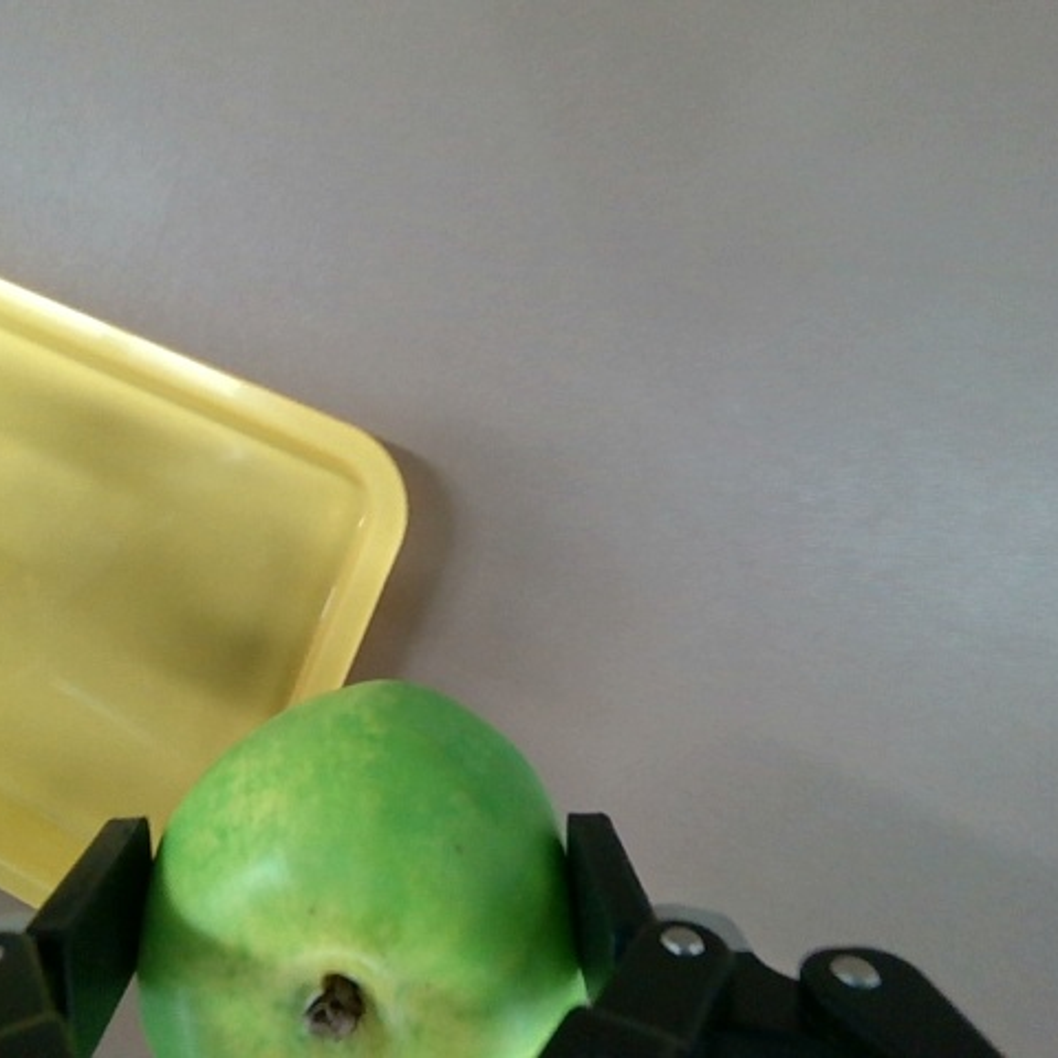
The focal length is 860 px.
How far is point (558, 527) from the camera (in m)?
0.353
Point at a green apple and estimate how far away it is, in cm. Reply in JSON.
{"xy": [358, 887], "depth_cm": 12.4}
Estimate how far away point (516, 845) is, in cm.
13.7
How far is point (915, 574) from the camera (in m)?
0.326
